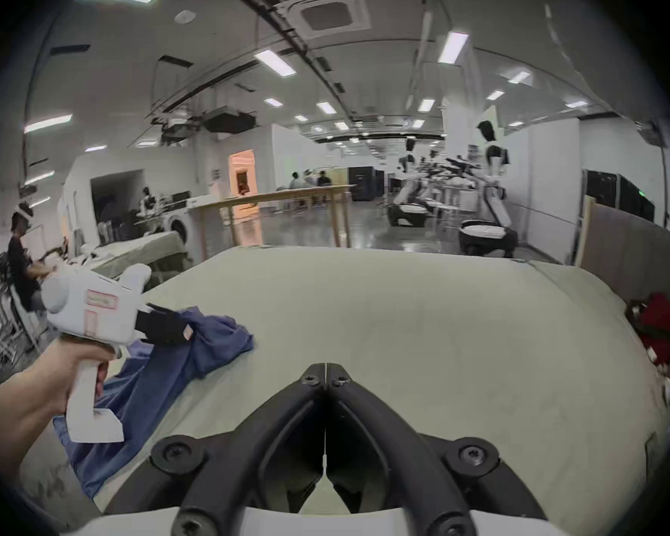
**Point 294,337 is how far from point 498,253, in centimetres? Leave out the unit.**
239.4

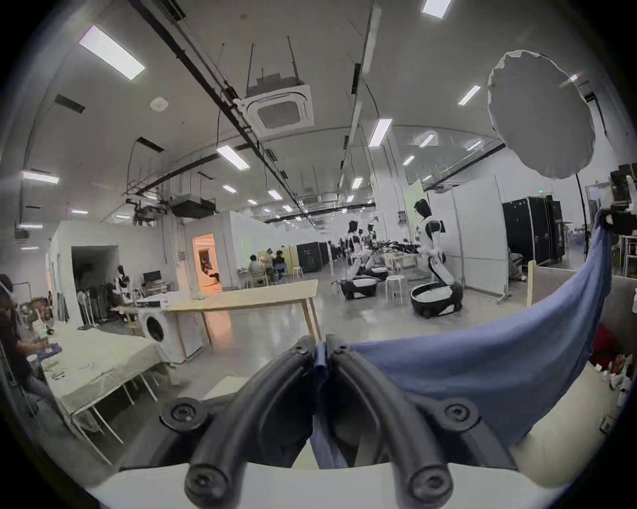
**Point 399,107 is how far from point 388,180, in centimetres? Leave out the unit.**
243.5

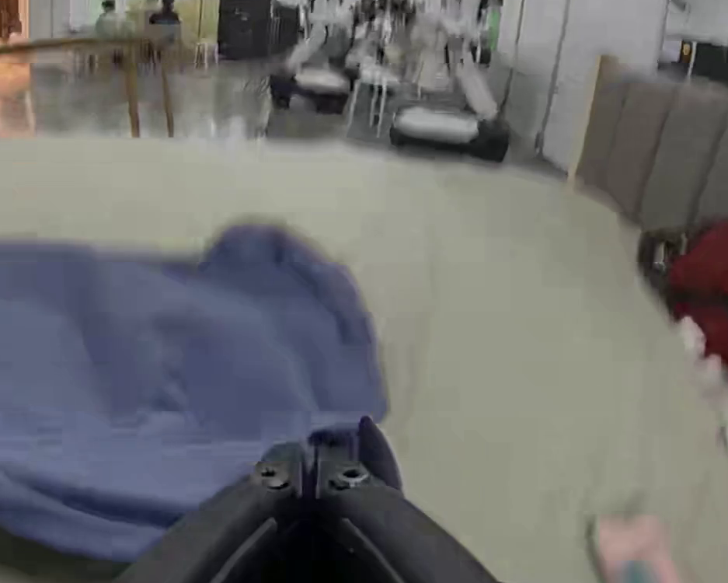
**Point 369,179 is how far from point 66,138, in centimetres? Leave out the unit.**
83.3

